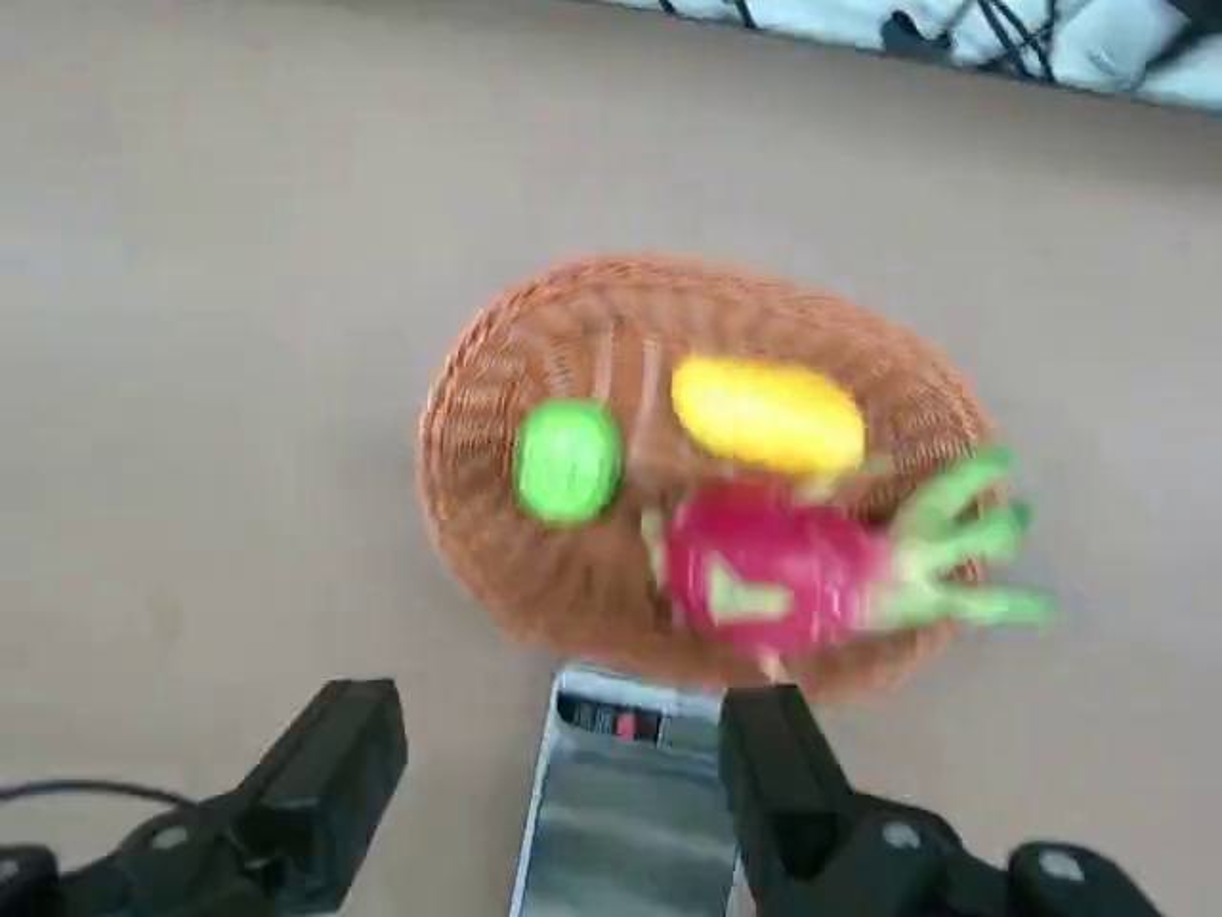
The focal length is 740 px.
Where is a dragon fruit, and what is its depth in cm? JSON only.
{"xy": [770, 572], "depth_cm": 38.0}
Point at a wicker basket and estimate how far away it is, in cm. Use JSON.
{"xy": [600, 325], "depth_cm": 47.0}
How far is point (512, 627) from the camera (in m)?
0.445
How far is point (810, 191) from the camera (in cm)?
47.7
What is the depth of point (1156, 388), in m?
0.483
